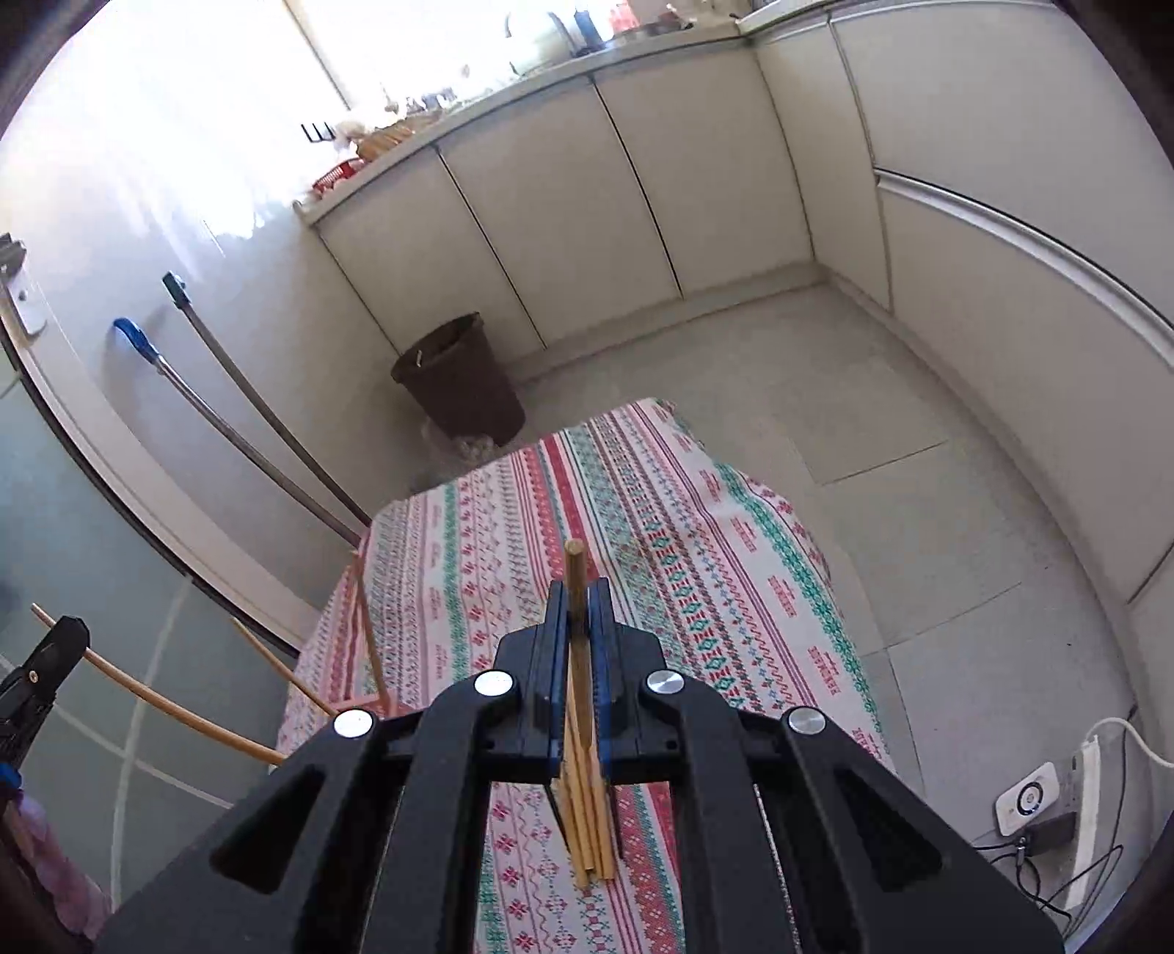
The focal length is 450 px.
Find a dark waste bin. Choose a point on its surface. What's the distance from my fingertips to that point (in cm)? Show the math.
Where the fingertips would meet: pixel (583, 609), depth ≈ 12.9 cm
Dark waste bin: pixel (454, 376), depth ≈ 96.1 cm
Forward = object depth - fingertip depth = 96.1 - 12.9 = 83.2 cm
Right of the fingertips ≈ -28.0 cm
Down from the fingertips ≈ -27.9 cm
Total distance = sqrt(forward^2 + right^2 + down^2) = sqrt(83.2^2 + (-28.0)^2 + (-27.9)^2) = 92.1 cm
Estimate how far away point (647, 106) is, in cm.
75.5
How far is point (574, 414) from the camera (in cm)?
109.6
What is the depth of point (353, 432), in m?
0.950
